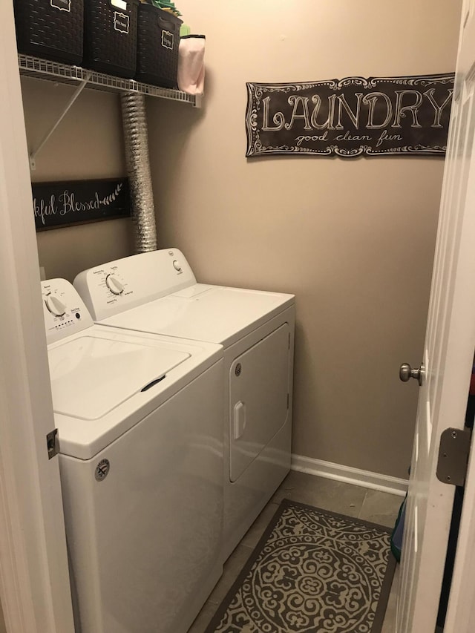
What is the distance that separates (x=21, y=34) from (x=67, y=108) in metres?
0.42

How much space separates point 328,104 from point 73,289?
130cm

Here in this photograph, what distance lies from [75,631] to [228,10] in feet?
7.74

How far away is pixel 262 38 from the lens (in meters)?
2.25

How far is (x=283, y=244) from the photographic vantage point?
2.45 m

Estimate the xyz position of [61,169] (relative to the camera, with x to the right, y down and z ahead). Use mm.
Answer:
(-721, -601, 2137)

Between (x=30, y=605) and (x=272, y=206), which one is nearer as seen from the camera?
(x=30, y=605)

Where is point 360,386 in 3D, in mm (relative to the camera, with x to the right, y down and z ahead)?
(582, 331, 2477)

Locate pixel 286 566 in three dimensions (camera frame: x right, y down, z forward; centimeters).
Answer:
(20, 99, 208)

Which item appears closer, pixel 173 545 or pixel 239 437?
pixel 173 545

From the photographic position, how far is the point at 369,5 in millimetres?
2061

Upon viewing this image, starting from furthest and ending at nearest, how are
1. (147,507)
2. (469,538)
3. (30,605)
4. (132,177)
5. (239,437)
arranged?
(132,177)
(239,437)
(147,507)
(30,605)
(469,538)

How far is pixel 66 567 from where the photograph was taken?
3.86ft

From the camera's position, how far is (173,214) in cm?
262

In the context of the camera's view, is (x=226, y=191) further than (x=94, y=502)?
Yes

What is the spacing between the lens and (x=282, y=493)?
2.53m

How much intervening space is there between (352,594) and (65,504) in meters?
1.25

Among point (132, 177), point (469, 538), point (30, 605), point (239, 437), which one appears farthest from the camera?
point (132, 177)

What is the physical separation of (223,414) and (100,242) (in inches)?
41.7

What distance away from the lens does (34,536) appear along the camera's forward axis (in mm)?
1071

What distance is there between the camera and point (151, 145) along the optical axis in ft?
8.48

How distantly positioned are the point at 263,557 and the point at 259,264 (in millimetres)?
1293

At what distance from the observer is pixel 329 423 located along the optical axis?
259 centimetres
